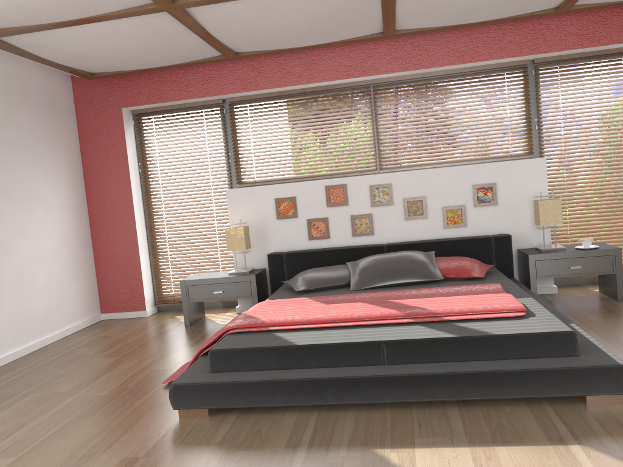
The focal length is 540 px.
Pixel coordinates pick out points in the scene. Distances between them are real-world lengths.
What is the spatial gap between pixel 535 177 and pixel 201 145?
3.17 meters

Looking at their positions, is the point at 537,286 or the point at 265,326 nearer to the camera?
the point at 265,326

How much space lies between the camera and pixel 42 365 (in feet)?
13.2

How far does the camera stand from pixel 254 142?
5334 millimetres

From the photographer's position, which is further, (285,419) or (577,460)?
(285,419)

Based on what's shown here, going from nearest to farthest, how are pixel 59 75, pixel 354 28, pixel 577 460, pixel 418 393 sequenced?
pixel 577 460 → pixel 418 393 → pixel 354 28 → pixel 59 75

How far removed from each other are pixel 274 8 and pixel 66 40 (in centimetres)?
154

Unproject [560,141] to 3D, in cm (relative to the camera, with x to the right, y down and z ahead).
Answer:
(227, -83, 492)

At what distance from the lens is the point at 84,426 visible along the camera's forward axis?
9.13ft

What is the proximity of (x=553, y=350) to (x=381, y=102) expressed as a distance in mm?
3209

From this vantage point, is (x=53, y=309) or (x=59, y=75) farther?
(x=59, y=75)

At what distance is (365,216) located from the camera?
495 centimetres

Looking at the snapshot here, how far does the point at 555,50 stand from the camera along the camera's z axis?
15.4 ft

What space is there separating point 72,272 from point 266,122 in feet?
7.71

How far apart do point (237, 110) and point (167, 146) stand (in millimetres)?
843

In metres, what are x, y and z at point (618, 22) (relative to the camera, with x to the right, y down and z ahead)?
(2.62, -1.80, 4.60)

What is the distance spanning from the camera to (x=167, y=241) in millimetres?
5573

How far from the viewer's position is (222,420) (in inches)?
106

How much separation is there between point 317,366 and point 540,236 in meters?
2.88

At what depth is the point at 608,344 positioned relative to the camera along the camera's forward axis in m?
3.27

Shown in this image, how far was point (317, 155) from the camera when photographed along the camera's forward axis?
5265 millimetres

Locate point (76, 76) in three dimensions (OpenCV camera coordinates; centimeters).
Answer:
(-234, -156, 537)

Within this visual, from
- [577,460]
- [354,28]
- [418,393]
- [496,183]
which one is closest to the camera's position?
[577,460]
